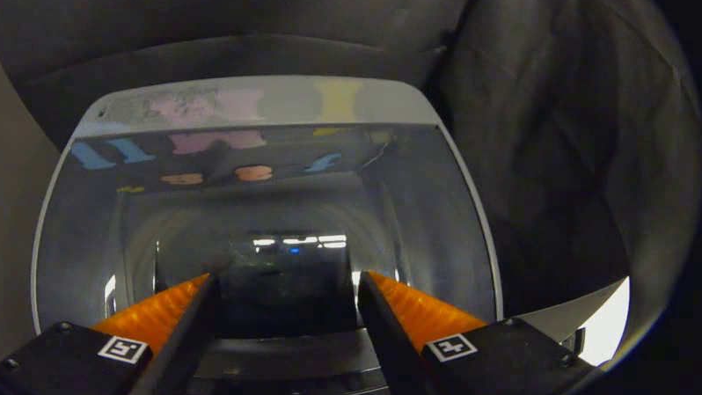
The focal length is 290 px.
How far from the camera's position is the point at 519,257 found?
68.4cm

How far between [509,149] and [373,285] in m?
0.65

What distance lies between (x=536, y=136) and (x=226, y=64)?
748 mm

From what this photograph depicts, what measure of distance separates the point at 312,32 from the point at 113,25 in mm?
455

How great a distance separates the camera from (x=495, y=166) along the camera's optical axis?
69.1cm

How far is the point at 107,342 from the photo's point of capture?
5.8 cm

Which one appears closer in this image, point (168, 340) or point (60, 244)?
point (168, 340)

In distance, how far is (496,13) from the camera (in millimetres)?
491

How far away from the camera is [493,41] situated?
1.793 feet

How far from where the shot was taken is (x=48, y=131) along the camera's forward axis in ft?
1.51

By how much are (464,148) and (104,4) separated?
0.98 m

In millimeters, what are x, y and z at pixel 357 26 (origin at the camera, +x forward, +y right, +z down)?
(560, 37, -446)

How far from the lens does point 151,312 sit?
9.5cm

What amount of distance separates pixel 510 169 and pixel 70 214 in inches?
31.99

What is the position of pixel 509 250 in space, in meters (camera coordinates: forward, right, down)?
(0.709, 0.451, 0.177)

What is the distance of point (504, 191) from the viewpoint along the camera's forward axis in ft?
2.25

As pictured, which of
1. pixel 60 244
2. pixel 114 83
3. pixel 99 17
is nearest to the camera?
pixel 60 244

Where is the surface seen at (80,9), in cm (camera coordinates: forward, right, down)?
(25.1, -52.8, -43.7)

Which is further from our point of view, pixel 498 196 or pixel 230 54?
pixel 498 196

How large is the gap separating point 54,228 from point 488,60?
846 millimetres

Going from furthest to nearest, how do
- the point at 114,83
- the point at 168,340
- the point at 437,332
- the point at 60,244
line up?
the point at 114,83, the point at 60,244, the point at 437,332, the point at 168,340

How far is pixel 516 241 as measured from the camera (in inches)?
26.94
